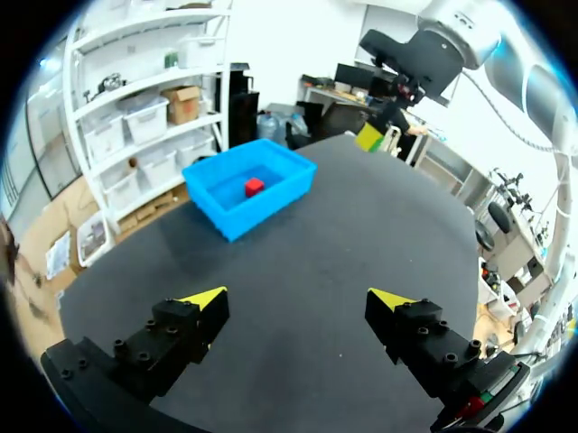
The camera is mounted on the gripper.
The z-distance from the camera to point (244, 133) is one hundred sixty-six centimetres.
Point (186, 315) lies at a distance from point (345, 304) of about twenty-five centimetres.
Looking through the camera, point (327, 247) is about thirty-four centimetres away.
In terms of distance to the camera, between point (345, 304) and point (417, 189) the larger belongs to point (417, 189).
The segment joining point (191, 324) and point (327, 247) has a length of twenty-nine centimetres.
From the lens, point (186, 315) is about six centimetres away.
